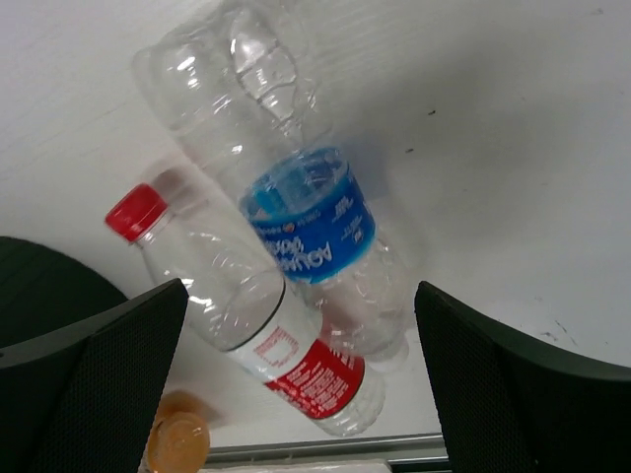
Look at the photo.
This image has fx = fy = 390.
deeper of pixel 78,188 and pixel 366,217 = pixel 78,188
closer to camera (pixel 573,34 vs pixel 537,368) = pixel 537,368
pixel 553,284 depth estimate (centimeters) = 24.5
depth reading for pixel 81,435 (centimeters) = 8.3
